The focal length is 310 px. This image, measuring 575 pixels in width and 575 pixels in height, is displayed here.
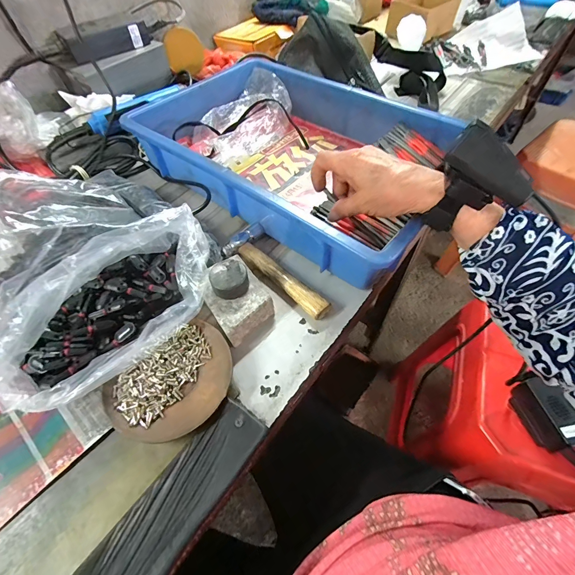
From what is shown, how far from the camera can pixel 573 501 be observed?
387 millimetres

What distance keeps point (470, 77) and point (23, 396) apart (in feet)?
3.03

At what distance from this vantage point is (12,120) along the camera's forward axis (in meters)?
0.45

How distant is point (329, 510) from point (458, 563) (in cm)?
20.5

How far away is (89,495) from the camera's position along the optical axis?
0.25 metres

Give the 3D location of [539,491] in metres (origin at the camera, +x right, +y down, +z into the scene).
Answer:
(0.321, 0.259, 0.400)

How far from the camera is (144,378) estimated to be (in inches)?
11.29

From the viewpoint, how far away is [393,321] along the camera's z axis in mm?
1079

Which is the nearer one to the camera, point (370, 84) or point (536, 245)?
point (536, 245)

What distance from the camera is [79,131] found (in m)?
0.48

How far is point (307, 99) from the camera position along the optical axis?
21.38 inches

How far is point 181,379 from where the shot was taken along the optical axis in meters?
0.29

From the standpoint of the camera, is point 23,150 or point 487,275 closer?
point 487,275

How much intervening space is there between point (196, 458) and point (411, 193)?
0.29 metres

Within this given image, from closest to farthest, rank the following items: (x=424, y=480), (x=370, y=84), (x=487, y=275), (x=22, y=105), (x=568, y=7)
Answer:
1. (x=487, y=275)
2. (x=424, y=480)
3. (x=22, y=105)
4. (x=370, y=84)
5. (x=568, y=7)

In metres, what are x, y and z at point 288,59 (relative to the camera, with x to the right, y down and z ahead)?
(0.001, -0.433, 0.597)

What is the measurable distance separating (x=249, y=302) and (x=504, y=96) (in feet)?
2.30

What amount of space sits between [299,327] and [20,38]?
1.950ft

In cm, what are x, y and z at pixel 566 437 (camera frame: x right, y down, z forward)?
(30.5, 16.4, 34.4)

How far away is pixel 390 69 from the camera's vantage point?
2.208 feet

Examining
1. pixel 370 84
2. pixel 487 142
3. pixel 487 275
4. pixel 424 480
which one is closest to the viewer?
pixel 487 142

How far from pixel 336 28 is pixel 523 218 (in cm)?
49.8

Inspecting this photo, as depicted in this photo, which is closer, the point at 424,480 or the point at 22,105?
the point at 424,480
